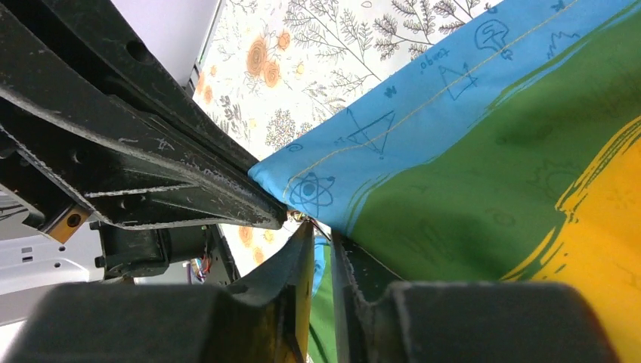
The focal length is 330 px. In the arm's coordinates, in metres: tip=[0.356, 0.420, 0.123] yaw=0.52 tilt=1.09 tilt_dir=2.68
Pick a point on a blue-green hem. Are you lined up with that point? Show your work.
Blue-green hem: pixel (436, 76)
Where the gripper would land, going straight down: (321, 225)
Gap right in the picture ≈ 0.032 m
Gap up in the picture ≈ 0.069 m
Picture right, in the arm's axes = (cos(yaw), sin(yaw)) = (cos(0.52), sin(0.52)) = (0.868, 0.497)
Picture up, in the arm's axes = (-sin(yaw), cos(yaw)) = (-0.497, 0.868)
Move = gap right × picture right + gap up × picture up = 0.032 × (0.868, 0.497) + 0.069 × (-0.497, 0.868) = (-0.007, 0.076) m
Target = tip + move = (0.356, 0.420) + (-0.007, 0.076) = (0.349, 0.496) m
Distance to move = √((-0.007)² + 0.076²) = 0.076 m
Lined up (within 0.02 m)? 0.076 ≥ 0.02, so no
